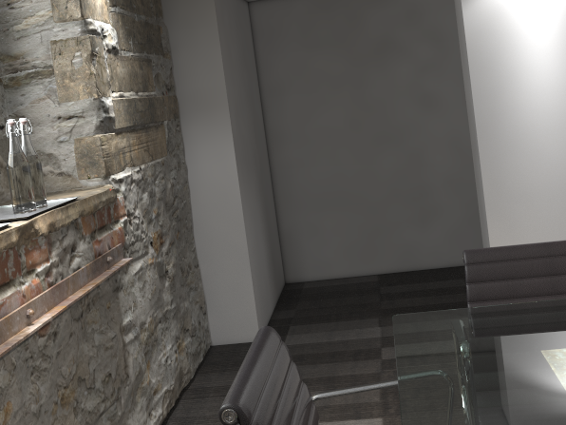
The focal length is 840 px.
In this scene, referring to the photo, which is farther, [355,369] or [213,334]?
[213,334]

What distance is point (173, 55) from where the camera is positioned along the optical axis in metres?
4.55

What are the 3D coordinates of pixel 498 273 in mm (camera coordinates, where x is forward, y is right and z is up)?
(2357, 591, -165)

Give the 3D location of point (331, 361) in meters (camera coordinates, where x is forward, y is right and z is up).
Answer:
(4.24, 0.24, -0.73)

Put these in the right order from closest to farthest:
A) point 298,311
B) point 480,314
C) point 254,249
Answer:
point 480,314 → point 254,249 → point 298,311

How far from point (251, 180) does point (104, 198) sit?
1.98m

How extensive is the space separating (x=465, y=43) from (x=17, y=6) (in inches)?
91.5

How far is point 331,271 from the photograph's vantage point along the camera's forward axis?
6.03m

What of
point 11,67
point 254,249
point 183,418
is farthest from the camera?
point 254,249

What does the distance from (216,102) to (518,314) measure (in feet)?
8.90

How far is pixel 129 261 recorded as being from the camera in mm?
3228

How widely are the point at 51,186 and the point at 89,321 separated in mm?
638

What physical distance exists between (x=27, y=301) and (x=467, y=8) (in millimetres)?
2892

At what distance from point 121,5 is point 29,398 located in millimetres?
1953

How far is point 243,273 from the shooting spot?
15.4ft

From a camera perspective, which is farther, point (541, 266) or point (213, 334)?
point (213, 334)

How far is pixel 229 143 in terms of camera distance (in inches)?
181

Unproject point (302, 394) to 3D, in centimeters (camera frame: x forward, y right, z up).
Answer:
(184, 4, -39)

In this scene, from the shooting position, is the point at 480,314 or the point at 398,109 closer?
the point at 480,314

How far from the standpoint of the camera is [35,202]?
2.67 meters

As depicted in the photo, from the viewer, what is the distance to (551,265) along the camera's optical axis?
2.34m

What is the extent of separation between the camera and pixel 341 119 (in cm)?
586

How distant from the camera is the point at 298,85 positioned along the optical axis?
231 inches
